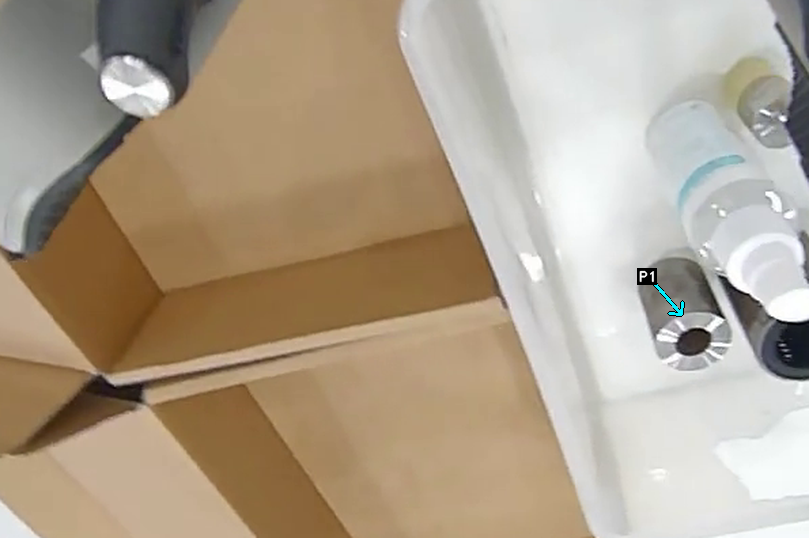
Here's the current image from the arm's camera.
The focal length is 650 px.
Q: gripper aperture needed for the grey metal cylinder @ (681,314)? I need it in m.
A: 0.036 m.
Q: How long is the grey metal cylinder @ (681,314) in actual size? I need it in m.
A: 0.062 m.
